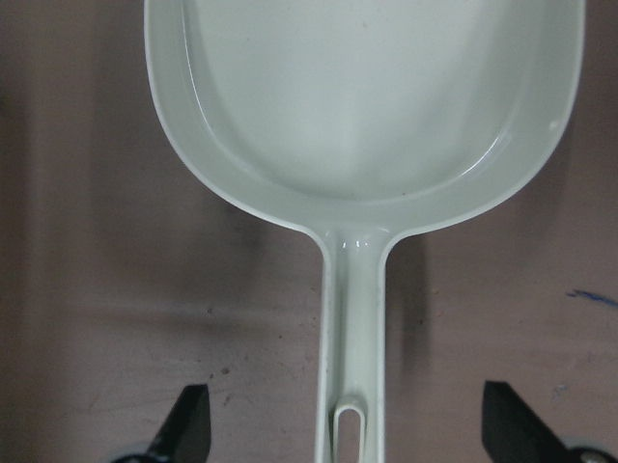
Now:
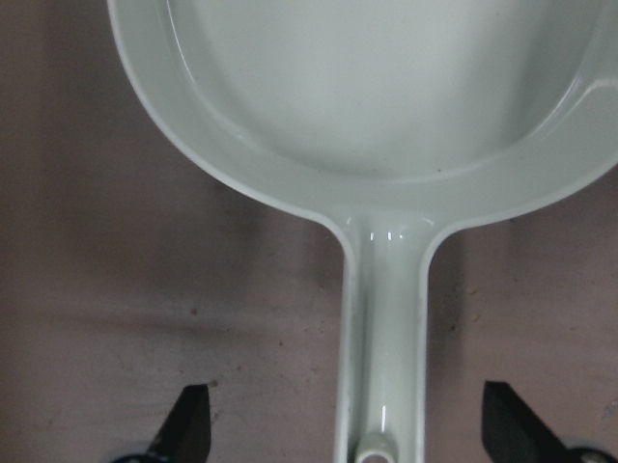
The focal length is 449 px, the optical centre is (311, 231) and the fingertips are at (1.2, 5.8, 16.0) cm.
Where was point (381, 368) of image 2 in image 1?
[353, 345]
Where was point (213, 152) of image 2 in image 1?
[226, 182]
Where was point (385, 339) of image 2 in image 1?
[356, 322]
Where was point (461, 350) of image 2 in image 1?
[428, 341]
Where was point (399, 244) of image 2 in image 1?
[365, 249]
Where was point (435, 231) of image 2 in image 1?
[389, 237]
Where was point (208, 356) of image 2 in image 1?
[221, 348]
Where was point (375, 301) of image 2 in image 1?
[348, 293]
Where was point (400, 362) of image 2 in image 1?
[367, 338]
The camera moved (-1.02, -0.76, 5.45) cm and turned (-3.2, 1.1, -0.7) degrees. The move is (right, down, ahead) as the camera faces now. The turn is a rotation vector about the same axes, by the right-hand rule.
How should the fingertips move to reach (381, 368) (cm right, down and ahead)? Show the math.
Same point in image 1: (353, 345)
Lens distortion: small
Without the rotation = (353, 345) rotated by (3.2, -1.1, 0.7) degrees = (343, 319)
Shift in y = 319 - 368 = -49 px
Pixels from centre = 319 - 231 = 88 px
Depth = (focal length * move down - pixels from centre * move ahead) / shift = (449 * (-0.76) - 88 * 5.45) / (-49) = (-341.24 - 479.6) / (-49) = -820.84 / (-49) = 16.8 cm
Right of the camera = (x - centre x) * depth / focal length = (381 - 311) * 16.8 / 449 = 2.6 cm
Down from the camera = (y - centre y) * depth / focal length = (368 - 231) * 16.8 / 449 = 5.1 cm
Offset = (right, down, depth) - fingertips = (2.6, 5.1, 16.8) - (1.2, 5.8, 16.0) = (1.4, -0.7, 0.8) cm
Between the fingers? maybe
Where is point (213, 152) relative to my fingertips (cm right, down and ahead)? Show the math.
Same point in image 1: (226, 182)
Lens distortion: small
Without the rotation = (226, 182) rotated by (3.2, -1.1, 0.7) degrees = (217, 155)
Shift in x = 217 - 213 = 4 px, too small to triangulate
Estimated depth ≈ 18.5 cm
Right of the camera = (x - centre x) * depth / focal length = (213 - 311) * 18.5 / 449 = -4.0 cm
Down from the camera = (y - centre y) * depth / focal length = (152 - 231) * 18.5 / 449 = -3.3 cm
Offset = (right, down, depth) - fingertips = (-4.0, -3.3, 18.5) - (1.2, 5.8, 16.0) = (-5.2, -9.1, 2.5) cm
Between the fingers? no
